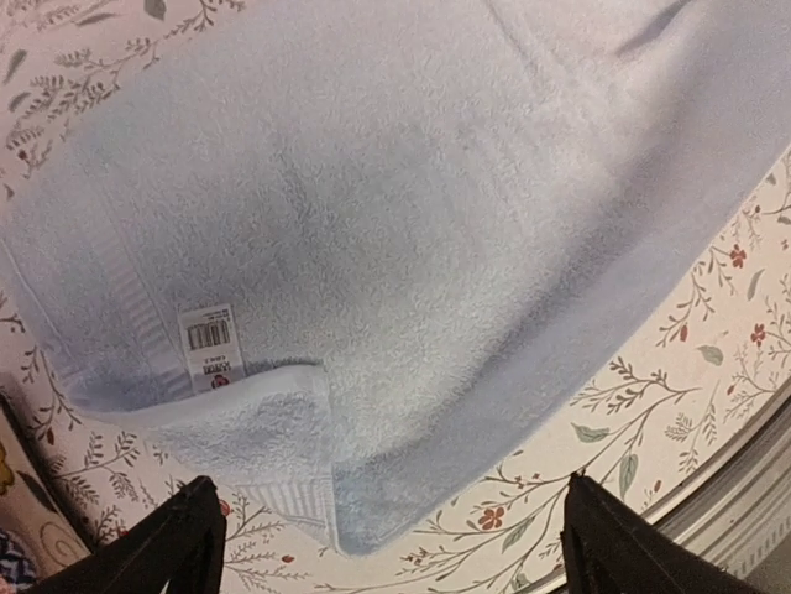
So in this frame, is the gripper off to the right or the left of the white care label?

right

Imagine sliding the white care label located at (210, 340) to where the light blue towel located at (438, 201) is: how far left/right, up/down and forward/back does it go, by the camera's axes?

120 mm right, 73 mm up and 7 mm forward

